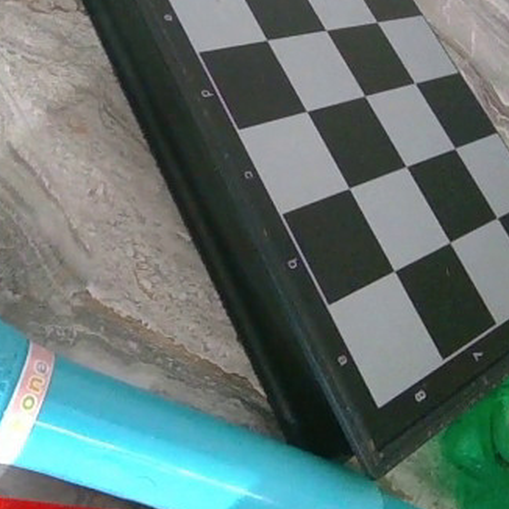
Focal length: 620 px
Does the green bottle near (486, 469) appear somewhere other than left of the photo's centre?
yes

If you cut the photo in half but wanted to keep the part of the black-and-white checkered board near (430, 245), which half would you keep, left or right?
right

If only the left half of the picture were blacked out, would the green bottle near (486, 469) be mostly blacked out too?
no

